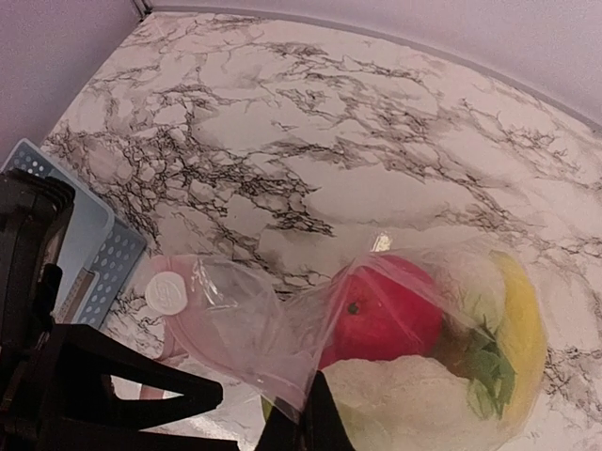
Question: Does pixel 467,225 or pixel 219,169 sit farther from the camera?
Answer: pixel 219,169

Question: I'm wondering how far pixel 500,62 is from pixel 219,169.
Answer: approximately 44.9 cm

Question: Pixel 514,71 — depth?
Answer: approximately 38.5 cm

Question: How far away from the viewer does pixel 500,62 sit?
Answer: approximately 38.8 cm

